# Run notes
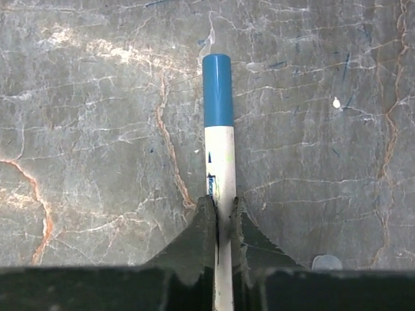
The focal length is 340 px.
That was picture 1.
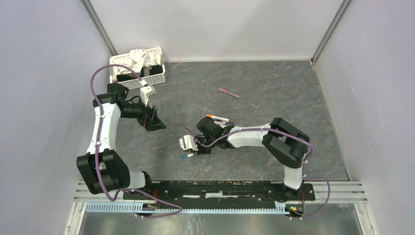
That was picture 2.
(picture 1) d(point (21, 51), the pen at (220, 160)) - 9.6 cm.
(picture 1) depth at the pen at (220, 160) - 14.5 cm.
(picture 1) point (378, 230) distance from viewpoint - 15.9 cm.
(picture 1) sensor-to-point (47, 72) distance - 15.1 cm.
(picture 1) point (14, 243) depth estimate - 15.2 cm.
